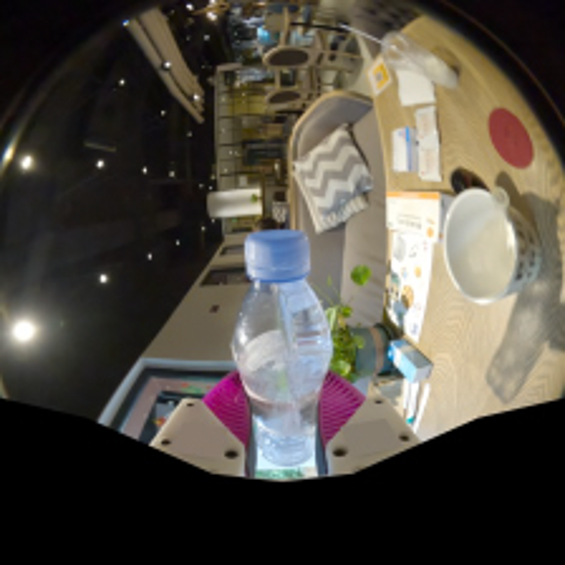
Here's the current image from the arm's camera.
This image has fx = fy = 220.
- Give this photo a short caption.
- Gripper holding a plastic bottle
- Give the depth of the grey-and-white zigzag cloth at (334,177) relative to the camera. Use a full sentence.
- The image puts the grey-and-white zigzag cloth at (334,177) at a depth of 1.02 meters.
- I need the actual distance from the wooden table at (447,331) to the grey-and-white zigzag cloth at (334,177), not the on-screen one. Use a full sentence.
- A straight line from the wooden table at (447,331) to the grey-and-white zigzag cloth at (334,177) would be 0.96 meters long.
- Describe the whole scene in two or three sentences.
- A gripper with pink finger pads holds a clear plastic bottle with a blue cap. Behind it are a grey sofa with a zigzag-patterned cushion, a green plant and a wooden table with a white container, papers and small packets on it. The room has a dark ceiling dotted with small bright lights, and the view appears turned on its side.
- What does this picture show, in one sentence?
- It shows a clear bottle with a blue cap held between pink gripper pads, with a sofa, a plant and a cluttered wooden table behind it.
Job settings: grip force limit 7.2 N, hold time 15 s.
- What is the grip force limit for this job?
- 7.2 N
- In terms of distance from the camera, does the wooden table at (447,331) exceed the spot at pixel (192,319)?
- No.
